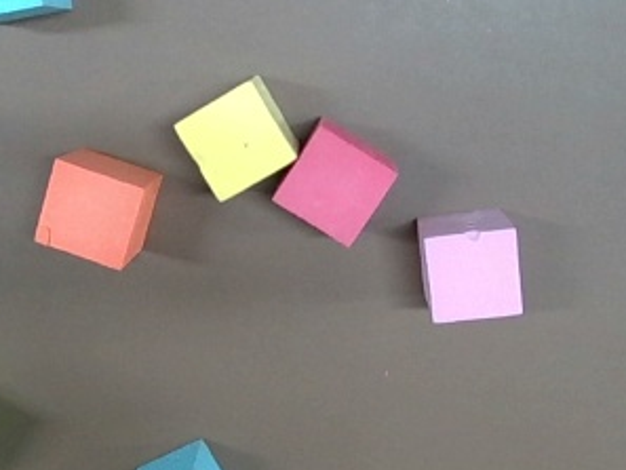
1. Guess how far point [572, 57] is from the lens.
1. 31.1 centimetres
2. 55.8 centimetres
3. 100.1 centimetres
2.
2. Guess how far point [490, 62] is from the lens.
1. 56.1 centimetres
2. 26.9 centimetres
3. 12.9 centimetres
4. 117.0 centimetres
1.
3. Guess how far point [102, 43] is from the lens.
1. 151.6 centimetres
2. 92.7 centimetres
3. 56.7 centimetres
3.
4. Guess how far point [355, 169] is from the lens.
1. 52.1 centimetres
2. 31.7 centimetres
1.
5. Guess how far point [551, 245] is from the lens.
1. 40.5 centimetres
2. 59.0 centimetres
2.
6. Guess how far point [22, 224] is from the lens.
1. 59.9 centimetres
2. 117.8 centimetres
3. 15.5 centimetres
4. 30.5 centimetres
1.
